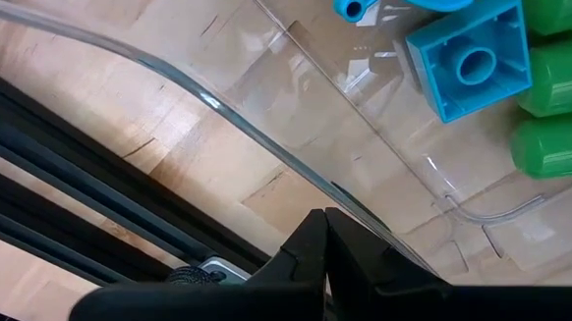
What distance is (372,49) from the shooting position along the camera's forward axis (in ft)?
0.422

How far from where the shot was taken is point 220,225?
0.182 meters

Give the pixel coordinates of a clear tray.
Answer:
(279,152)

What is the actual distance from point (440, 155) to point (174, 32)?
5.21 inches

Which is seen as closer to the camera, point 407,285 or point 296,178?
point 407,285

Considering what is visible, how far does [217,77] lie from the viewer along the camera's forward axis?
13.6 centimetres

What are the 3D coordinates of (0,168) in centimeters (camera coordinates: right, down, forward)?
(-14.4, 0.4, 16.5)

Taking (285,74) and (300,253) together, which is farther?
(285,74)

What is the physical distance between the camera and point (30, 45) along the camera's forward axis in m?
0.130

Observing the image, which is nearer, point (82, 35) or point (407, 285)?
point (407, 285)

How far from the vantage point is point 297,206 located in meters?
0.174

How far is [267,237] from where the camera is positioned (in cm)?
18.7

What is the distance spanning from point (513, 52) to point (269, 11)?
9.0cm

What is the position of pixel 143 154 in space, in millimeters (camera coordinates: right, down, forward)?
(-69, -3, 157)

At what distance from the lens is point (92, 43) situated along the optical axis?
0.130 metres

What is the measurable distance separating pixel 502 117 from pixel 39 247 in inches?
10.28

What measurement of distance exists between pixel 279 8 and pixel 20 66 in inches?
4.32

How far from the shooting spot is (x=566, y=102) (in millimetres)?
112
